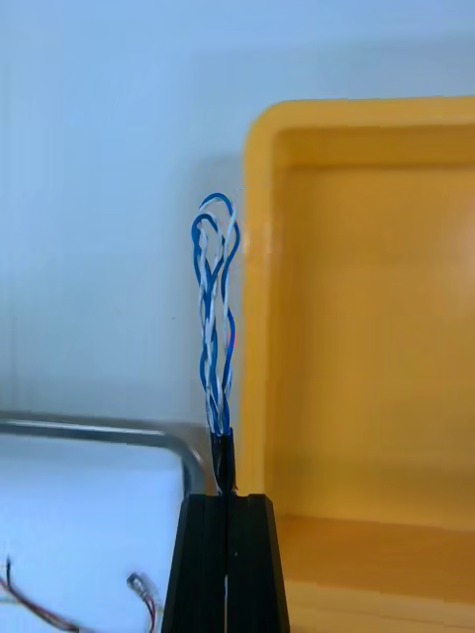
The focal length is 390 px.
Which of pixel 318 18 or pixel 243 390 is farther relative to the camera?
pixel 318 18

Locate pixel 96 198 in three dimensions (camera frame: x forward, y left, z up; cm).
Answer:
(31.0, 10.6, 9.4)

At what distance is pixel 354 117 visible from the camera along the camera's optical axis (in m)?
0.218

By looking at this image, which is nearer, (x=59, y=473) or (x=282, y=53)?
(x=282, y=53)

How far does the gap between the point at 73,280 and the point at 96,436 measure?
13.1 cm

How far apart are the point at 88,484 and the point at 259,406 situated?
0.186 meters

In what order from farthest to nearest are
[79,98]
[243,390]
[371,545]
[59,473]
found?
[59,473] > [79,98] > [371,545] > [243,390]

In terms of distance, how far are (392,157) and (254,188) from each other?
4.25 inches

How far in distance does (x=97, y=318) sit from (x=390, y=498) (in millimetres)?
268

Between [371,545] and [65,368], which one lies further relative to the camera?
[65,368]

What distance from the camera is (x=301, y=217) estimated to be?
28.6cm

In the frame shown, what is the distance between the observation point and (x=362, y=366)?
289mm

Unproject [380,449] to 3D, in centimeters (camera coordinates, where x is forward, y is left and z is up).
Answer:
(29.2, -11.4, -10.0)

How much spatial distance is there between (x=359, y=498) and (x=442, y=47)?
0.330 metres

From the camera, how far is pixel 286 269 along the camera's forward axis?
0.291 meters

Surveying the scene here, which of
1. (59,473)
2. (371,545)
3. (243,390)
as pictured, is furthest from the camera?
(59,473)

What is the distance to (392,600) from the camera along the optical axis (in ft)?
0.775

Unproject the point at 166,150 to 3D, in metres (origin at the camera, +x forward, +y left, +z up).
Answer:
(0.299, 0.048, 0.127)

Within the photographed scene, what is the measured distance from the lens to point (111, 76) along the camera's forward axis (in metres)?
0.300

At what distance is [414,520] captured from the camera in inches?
11.56

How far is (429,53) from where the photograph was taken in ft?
0.877

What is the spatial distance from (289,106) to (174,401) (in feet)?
0.733

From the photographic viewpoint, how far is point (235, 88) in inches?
11.35
